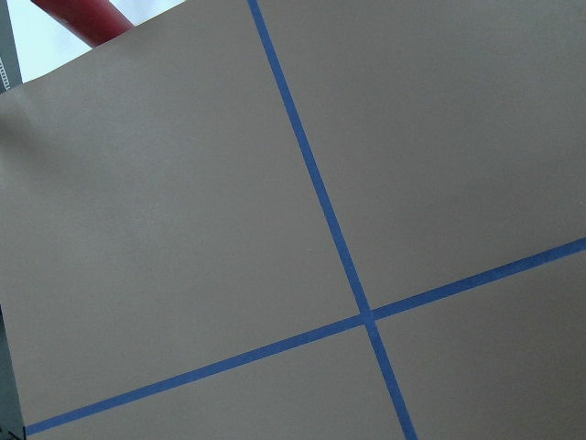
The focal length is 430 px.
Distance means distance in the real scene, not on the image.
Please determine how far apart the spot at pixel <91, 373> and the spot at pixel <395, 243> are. 0.348 m
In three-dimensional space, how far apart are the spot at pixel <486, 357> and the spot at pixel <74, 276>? 0.431 m
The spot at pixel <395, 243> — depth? 0.400 m
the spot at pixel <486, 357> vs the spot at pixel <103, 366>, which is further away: The spot at pixel <103, 366>
